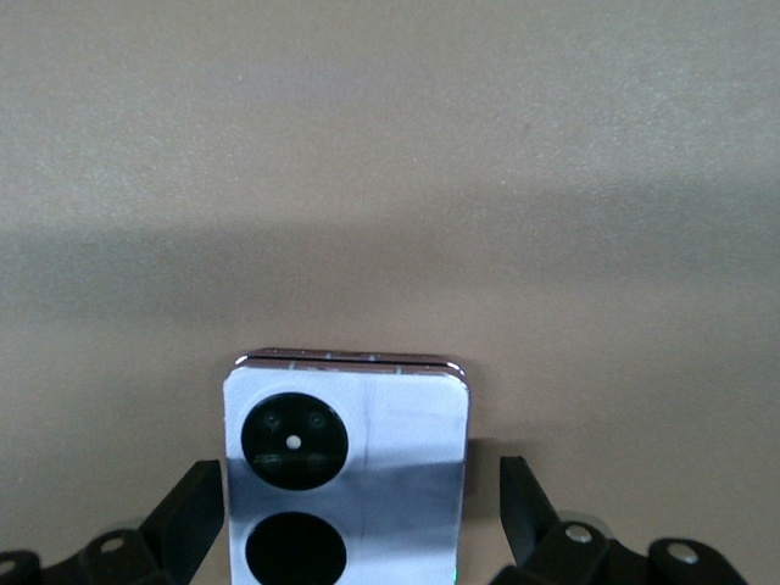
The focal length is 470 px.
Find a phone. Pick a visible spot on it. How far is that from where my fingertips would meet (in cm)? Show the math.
Where the fingertips would meet: at (361, 466), depth ≈ 16.4 cm
Phone: at (345, 444), depth ≈ 13.8 cm
Forward = object depth - fingertip depth = 13.8 - 16.4 = -2.6 cm
Right of the fingertips ≈ -0.3 cm
Down from the fingertips ≈ -1.6 cm
Straight-line distance = √(forward² + right² + down²) = √((-2.6)² + (-0.3)² + (-1.6)²) = 3.1 cm
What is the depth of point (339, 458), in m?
0.139
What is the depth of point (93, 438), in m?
0.161
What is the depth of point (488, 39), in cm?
12.9
